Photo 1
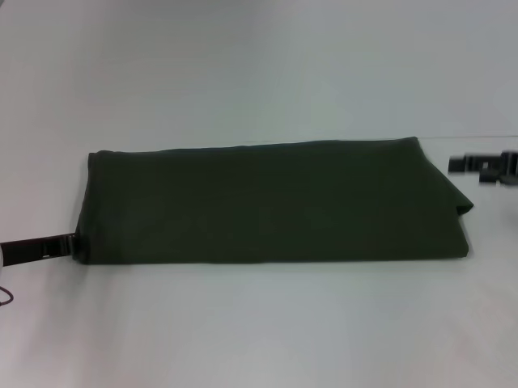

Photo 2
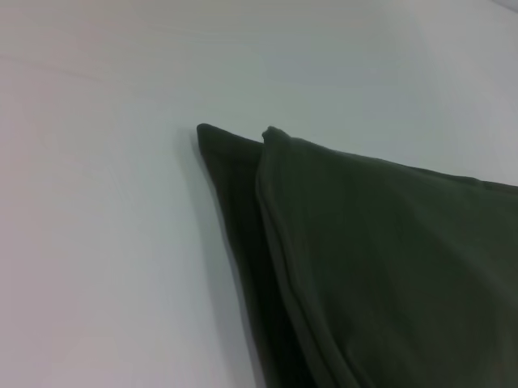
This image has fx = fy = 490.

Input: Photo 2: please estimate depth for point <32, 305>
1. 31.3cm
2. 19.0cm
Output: 2. 19.0cm
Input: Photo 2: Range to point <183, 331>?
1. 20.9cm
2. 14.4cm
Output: 1. 20.9cm
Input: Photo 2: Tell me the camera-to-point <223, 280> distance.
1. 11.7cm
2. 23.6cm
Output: 2. 23.6cm
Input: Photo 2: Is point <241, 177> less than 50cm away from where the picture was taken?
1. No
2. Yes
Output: 2. Yes
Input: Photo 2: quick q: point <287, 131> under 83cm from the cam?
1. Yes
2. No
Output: 1. Yes
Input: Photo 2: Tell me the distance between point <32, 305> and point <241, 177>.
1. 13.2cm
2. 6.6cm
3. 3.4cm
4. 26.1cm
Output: 1. 13.2cm
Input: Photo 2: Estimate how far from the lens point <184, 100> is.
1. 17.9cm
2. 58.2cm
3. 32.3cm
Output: 3. 32.3cm
